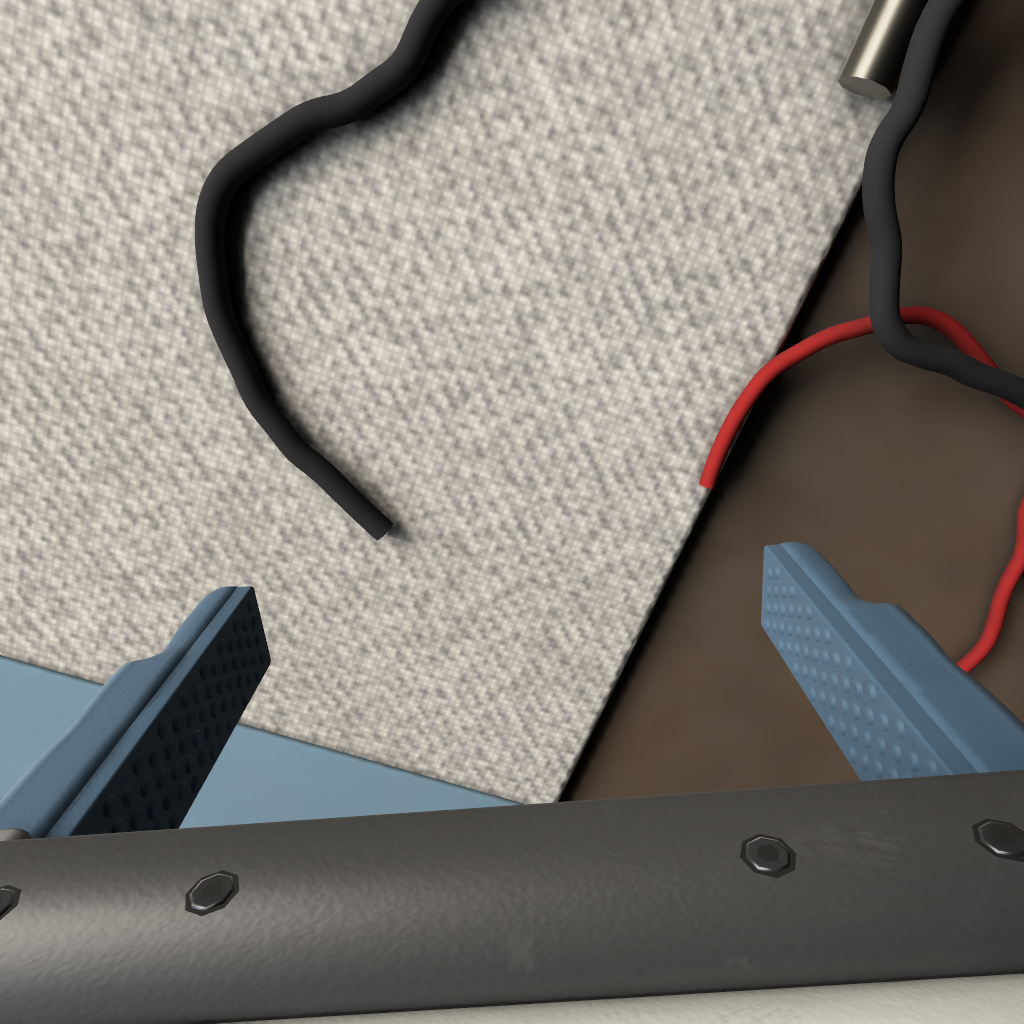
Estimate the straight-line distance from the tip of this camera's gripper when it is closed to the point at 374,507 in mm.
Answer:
212

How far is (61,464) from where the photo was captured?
0.359 meters

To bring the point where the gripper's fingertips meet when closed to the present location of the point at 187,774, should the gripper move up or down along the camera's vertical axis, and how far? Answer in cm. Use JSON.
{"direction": "down", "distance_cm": 2.4}

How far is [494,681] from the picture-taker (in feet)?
1.334

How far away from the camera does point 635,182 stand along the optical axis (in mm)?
317

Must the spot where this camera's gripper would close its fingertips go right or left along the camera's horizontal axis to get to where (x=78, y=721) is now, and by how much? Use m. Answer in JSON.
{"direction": "left", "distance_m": 0.069}

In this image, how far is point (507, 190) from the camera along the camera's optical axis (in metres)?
0.317

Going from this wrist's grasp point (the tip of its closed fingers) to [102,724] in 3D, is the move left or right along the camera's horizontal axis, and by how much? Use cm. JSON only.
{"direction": "left", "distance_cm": 6.4}

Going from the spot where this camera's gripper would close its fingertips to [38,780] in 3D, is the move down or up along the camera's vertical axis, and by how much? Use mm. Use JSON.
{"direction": "down", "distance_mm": 17}

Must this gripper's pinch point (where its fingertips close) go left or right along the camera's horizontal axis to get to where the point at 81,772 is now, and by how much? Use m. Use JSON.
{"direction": "left", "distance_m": 0.061}

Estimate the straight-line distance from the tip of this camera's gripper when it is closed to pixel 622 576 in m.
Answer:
0.230

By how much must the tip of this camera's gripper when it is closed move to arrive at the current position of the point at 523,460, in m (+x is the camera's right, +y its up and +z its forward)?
(0.006, 0.046, 0.198)

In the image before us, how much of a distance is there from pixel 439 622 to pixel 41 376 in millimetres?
225

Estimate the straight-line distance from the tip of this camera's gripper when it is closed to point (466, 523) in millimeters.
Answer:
212

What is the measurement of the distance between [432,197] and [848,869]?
31.1 cm

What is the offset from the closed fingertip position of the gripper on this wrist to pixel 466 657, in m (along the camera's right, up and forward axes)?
(-0.025, -0.059, 0.238)

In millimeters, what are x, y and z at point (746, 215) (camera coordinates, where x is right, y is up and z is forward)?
(103, 131, 322)

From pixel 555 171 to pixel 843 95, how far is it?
12.3cm

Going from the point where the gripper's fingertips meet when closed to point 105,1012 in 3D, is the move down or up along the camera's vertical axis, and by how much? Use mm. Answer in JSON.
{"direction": "down", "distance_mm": 19}

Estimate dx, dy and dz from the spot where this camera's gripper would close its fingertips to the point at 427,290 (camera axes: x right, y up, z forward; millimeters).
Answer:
(-38, 121, 169)
